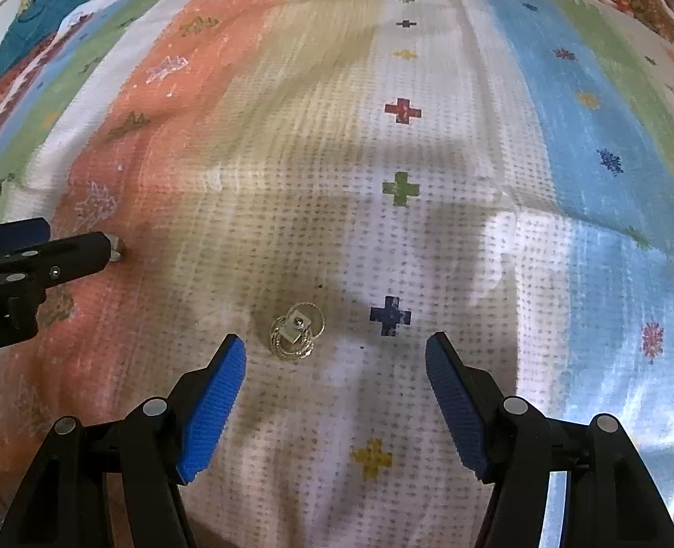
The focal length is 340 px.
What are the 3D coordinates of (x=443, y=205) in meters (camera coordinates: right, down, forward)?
(0.047, -0.030, 0.140)

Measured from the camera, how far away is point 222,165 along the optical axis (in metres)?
0.161

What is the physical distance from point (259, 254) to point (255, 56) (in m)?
0.159

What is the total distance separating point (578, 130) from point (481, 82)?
0.071 m

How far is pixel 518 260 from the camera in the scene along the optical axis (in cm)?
12.9

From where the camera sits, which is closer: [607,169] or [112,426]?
[112,426]

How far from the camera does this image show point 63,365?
131 millimetres

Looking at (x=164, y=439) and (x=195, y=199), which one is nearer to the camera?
(x=164, y=439)

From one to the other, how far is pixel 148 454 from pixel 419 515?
96 millimetres

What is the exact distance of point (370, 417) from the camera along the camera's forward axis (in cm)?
11.6

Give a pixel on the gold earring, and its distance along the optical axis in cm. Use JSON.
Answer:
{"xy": [295, 333], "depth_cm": 13.0}

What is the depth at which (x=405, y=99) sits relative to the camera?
0.167 m

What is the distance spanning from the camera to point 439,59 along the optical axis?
0.181 metres

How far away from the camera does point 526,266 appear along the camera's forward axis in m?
0.128

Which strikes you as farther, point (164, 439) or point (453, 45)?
point (453, 45)

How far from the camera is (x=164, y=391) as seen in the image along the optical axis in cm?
12.7

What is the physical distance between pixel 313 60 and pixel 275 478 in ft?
0.764

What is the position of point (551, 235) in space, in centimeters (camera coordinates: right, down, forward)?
(9.7, -1.6, 12.9)

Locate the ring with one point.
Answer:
(117, 247)
